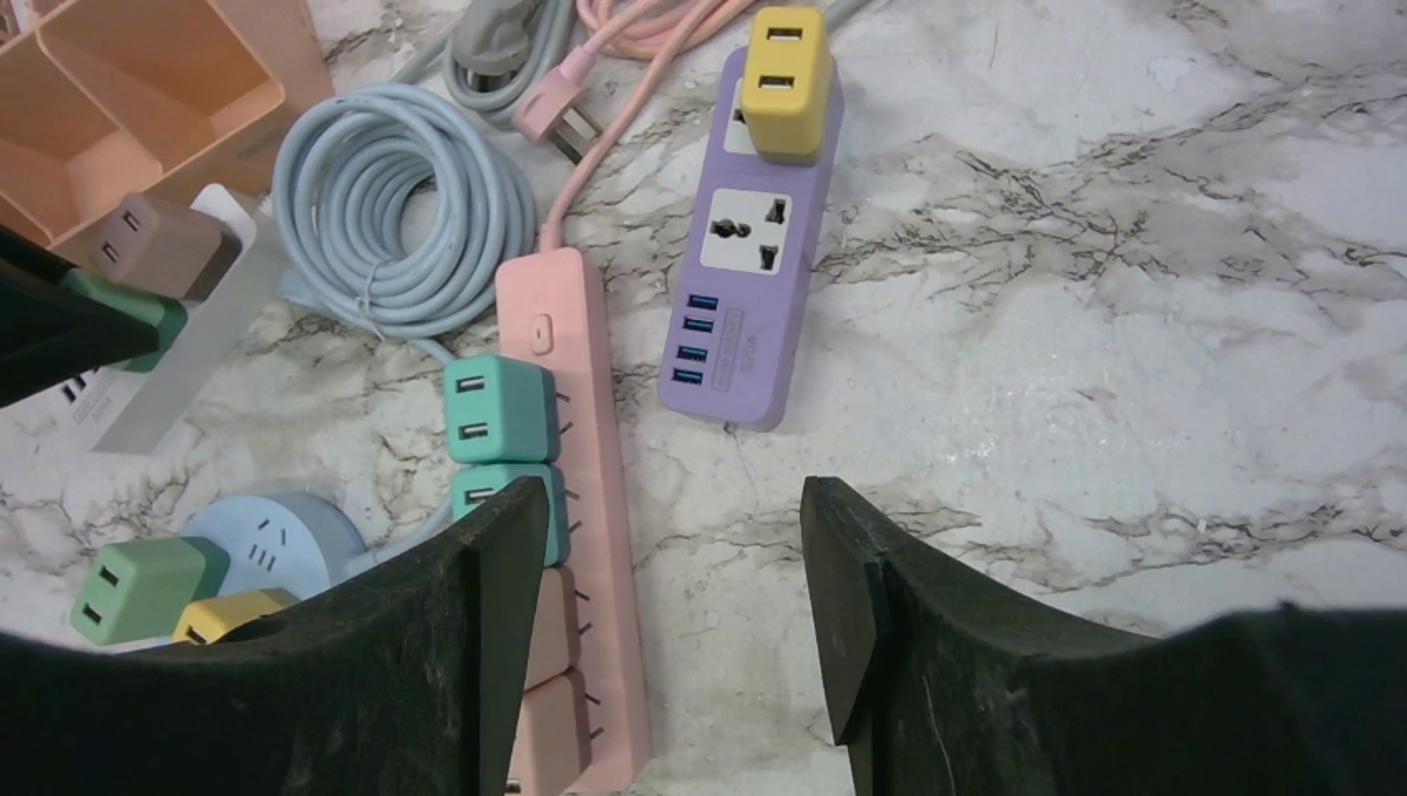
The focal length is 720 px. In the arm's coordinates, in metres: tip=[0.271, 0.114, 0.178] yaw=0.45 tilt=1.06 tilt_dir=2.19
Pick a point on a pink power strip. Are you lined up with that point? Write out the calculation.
Pink power strip: pixel (581, 498)
Where the gripper would land if lowered straight down: (797, 502)
Gap right in the picture ≈ -0.087 m
Gap up in the picture ≈ 0.002 m
Picture right, in the arm's axes = (cos(yaw), sin(yaw)) = (cos(0.45), sin(0.45)) = (0.900, 0.435)
Picture up, in the arm's axes = (-sin(yaw), cos(yaw)) = (-0.435, 0.900)
Move = gap right × picture right + gap up × picture up = -0.087 × (0.900, 0.435) + 0.002 × (-0.435, 0.900) = (-0.079, -0.036) m
Target = tip + move = (0.271, 0.114) + (-0.079, -0.036) = (0.192, 0.078) m
Length of the move = √((-0.079)² + (-0.036)²) = 0.087 m
Lined up (within 0.02 m)? 0.087 ≥ 0.02, so no
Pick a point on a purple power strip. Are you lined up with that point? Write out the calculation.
Purple power strip: pixel (747, 282)
Where the gripper would land if lowered straight down: (797, 502)
Gap right in the picture ≈ -0.013 m
Gap up in the picture ≈ 0.087 m
Picture right, in the arm's axes = (cos(yaw), sin(yaw)) = (cos(0.45), sin(0.45)) = (0.900, 0.435)
Picture up, in the arm's axes = (-sin(yaw), cos(yaw)) = (-0.435, 0.900)
Move = gap right × picture right + gap up × picture up = -0.013 × (0.900, 0.435) + 0.087 × (-0.435, 0.900) = (-0.050, 0.073) m
Target = tip + move = (0.271, 0.114) + (-0.050, 0.073) = (0.221, 0.187) m
Length of the move = √((-0.050)² + 0.073²) = 0.088 m
Lined up (within 0.02 m)? 0.088 ≥ 0.02, so no
